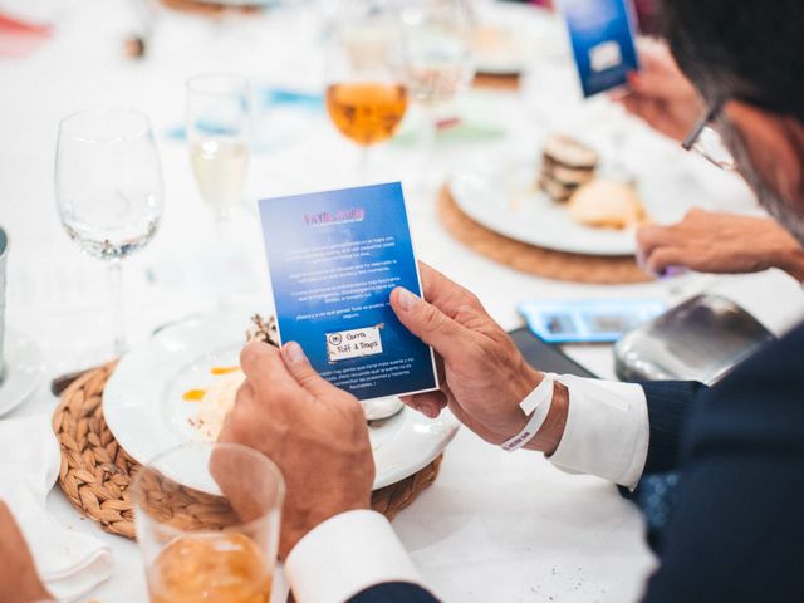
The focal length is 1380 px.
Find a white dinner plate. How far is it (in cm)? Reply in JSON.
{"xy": [189, 368], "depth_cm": 118.9}
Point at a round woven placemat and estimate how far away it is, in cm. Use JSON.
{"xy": [117, 469], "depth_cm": 108.2}
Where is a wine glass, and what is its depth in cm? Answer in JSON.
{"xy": [108, 189], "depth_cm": 116.3}
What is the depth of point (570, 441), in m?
1.111
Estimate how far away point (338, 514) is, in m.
0.973
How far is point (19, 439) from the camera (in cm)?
108.0
